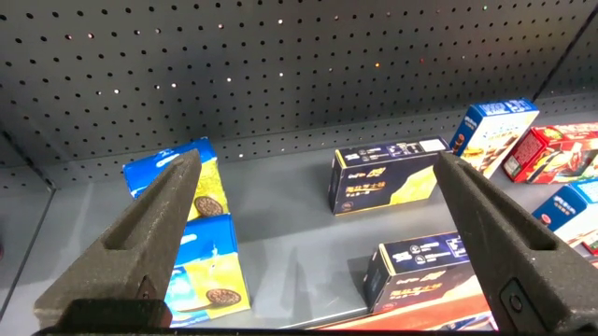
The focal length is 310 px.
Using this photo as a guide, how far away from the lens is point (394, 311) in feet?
1.222

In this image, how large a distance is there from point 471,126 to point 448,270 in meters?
0.210

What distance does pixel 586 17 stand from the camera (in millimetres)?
472

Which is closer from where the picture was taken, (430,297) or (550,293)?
(550,293)

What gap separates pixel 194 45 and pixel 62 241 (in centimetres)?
31.4

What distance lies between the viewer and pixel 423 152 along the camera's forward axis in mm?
409

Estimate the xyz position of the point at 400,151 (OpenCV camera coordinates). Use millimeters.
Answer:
(142, -19, 409)

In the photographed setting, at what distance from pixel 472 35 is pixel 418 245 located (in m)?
0.341

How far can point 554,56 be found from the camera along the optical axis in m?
0.516

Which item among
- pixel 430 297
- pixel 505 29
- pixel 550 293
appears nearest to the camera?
pixel 550 293

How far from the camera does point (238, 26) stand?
0.379 metres

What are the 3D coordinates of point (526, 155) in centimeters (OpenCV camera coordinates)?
(36.6, -1.6, 47.5)

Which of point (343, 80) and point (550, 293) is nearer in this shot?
point (550, 293)

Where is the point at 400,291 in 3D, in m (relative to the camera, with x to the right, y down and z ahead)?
(0.113, 0.136, 0.325)

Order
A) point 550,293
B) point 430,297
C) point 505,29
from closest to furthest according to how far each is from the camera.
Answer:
1. point 550,293
2. point 430,297
3. point 505,29

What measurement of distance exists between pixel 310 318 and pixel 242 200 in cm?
20.3

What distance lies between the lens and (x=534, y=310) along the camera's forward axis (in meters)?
0.071

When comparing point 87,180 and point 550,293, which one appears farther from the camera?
point 87,180

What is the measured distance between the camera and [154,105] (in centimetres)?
43.2

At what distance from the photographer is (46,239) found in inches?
16.04

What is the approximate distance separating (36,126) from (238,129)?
0.271 m

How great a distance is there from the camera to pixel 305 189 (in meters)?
0.497

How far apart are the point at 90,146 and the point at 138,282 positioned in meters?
0.463
